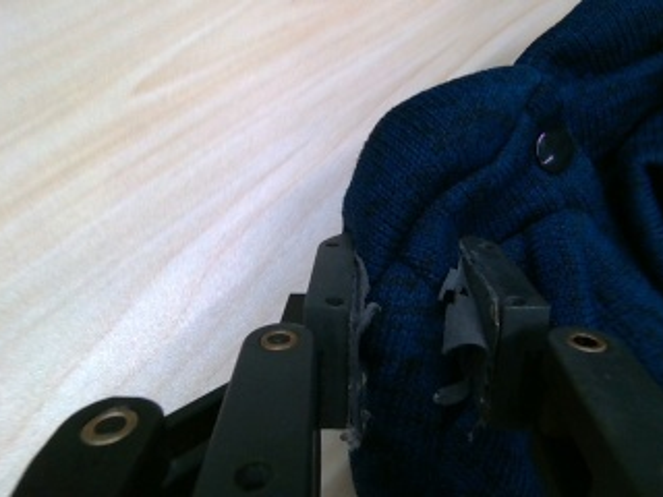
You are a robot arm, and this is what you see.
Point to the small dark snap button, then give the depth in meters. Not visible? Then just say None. column 554, row 148, 0.095m
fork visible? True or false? false
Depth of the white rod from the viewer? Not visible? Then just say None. None
